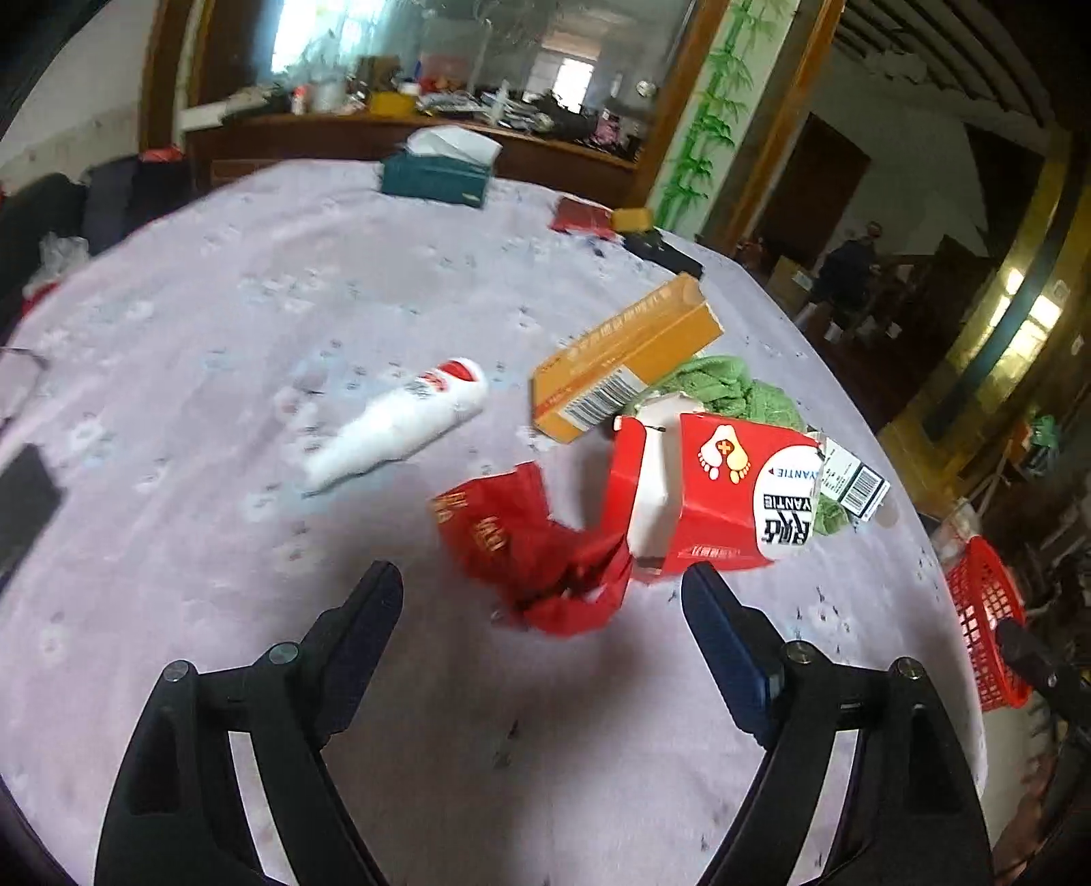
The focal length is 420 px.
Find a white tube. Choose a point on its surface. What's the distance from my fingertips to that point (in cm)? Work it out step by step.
Where the fingertips would meet: pixel (541, 562), depth: about 13.1 cm
White tube: pixel (403, 425), depth: about 17.7 cm
Ahead = object depth - fingertip depth = 17.7 - 13.1 = 4.6 cm
Right of the fingertips: about -6.1 cm
Down from the fingertips: about -4.7 cm
Total distance = sqrt(ahead^2 + right^2 + down^2) = sqrt(4.6^2 + (-6.1)^2 + (-4.7)^2) = 9.0 cm
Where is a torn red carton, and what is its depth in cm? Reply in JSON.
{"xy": [716, 497], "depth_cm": 15.0}
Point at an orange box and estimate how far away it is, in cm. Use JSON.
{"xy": [624, 368], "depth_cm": 19.0}
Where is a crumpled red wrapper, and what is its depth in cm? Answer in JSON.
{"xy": [532, 553], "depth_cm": 11.0}
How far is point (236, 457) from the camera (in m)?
0.163
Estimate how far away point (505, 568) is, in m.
0.111
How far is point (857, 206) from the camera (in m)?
3.131
